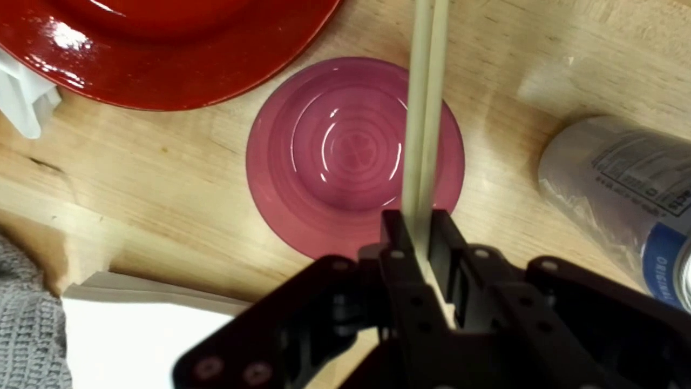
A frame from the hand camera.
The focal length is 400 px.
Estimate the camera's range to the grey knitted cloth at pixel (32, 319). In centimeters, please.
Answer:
About 30.0 cm
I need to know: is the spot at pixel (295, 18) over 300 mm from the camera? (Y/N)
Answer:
N
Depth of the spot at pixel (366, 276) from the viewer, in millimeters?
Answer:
About 123 mm
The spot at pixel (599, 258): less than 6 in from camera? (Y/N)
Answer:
N
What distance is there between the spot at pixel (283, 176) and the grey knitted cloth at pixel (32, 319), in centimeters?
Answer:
About 23.1 cm
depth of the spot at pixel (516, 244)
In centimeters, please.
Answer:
About 27.9 cm
